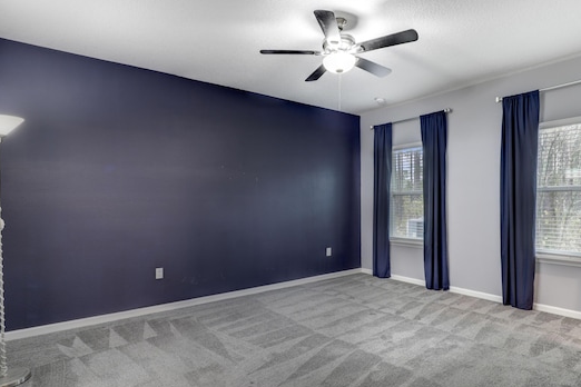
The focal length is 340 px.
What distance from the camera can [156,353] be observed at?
2898 mm

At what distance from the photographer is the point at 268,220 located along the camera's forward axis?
4.88 meters

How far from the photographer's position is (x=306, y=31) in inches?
121

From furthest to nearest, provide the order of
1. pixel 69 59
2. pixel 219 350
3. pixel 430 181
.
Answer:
pixel 430 181
pixel 69 59
pixel 219 350

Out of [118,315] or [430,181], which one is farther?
[430,181]

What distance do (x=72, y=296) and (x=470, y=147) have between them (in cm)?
481

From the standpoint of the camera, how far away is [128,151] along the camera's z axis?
3.91m

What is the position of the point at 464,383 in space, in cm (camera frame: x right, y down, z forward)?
(119, 129, 223)

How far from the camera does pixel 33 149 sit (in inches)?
135

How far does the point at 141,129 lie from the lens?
3988 mm

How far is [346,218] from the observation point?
575 centimetres

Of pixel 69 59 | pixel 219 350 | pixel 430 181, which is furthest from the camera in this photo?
pixel 430 181

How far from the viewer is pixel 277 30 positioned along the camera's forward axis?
305 centimetres

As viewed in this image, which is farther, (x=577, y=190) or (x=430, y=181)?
(x=430, y=181)

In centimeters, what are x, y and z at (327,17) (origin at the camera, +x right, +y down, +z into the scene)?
(26, -119, 235)

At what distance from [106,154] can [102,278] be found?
1.30m

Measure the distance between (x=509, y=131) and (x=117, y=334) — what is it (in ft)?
15.3

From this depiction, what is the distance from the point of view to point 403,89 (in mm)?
4582

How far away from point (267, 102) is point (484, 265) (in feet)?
11.8

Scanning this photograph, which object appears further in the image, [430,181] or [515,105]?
[430,181]

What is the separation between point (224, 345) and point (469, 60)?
3.74 metres

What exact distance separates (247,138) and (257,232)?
4.24 feet

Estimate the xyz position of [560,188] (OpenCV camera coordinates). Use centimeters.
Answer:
(290, -5, 349)
